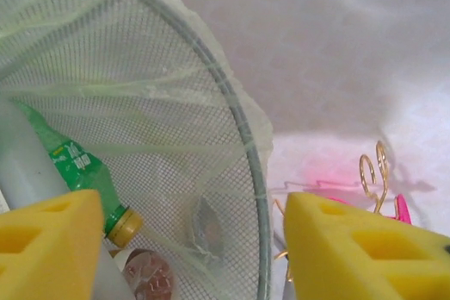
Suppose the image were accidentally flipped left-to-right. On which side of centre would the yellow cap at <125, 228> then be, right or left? right
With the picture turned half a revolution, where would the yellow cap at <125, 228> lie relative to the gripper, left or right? right
